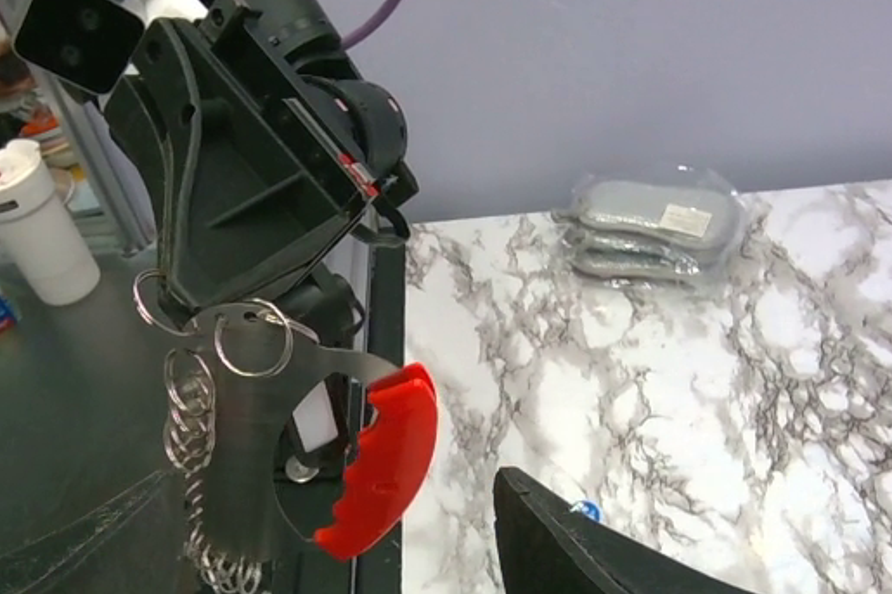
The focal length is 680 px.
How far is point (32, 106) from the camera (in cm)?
216.2
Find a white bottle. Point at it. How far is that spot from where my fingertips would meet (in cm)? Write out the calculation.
Where the fingertips would meet: at (337, 483), depth ≈ 14.9 cm
White bottle: at (7, 182), depth ≈ 67.4 cm
Ahead = object depth - fingertip depth = 67.4 - 14.9 = 52.5 cm
Right of the fingertips ≈ -35.1 cm
Down from the fingertips ≈ -23.0 cm
Distance = sqrt(ahead^2 + right^2 + down^2) = sqrt(52.5^2 + (-35.1)^2 + (-23.0)^2) = 67.2 cm
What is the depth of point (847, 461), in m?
0.521
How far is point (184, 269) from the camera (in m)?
0.203
